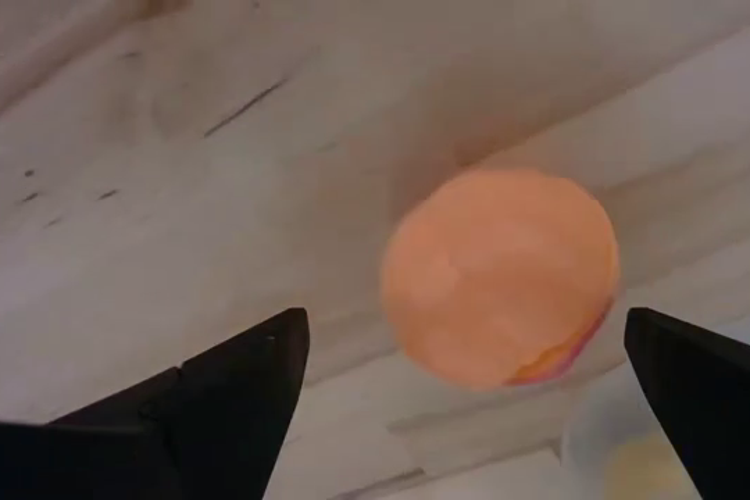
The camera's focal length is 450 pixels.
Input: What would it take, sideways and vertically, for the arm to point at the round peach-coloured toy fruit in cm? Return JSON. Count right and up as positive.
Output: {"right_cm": 0.4, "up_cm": 2.0}
